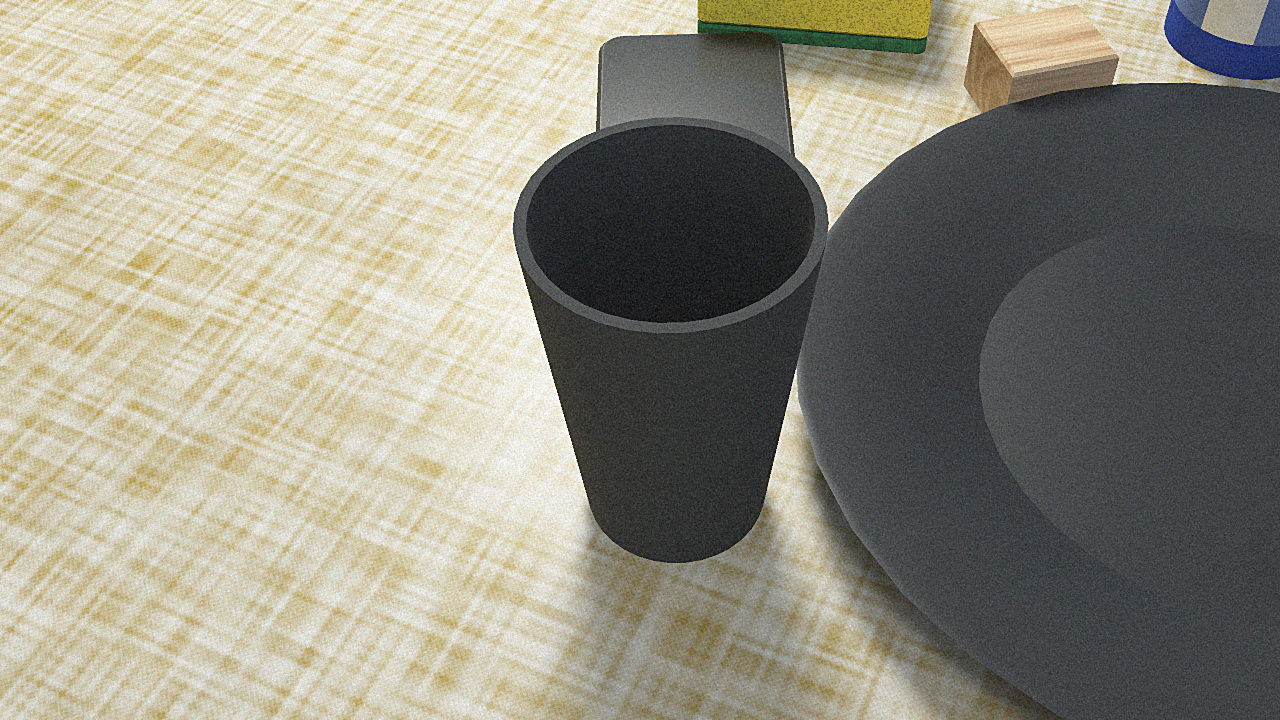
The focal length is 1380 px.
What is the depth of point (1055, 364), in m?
0.414
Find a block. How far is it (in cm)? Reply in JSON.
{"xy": [1036, 57], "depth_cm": 47.2}
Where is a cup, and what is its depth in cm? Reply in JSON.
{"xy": [672, 258], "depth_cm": 36.5}
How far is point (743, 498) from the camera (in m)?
0.361
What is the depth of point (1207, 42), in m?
0.504
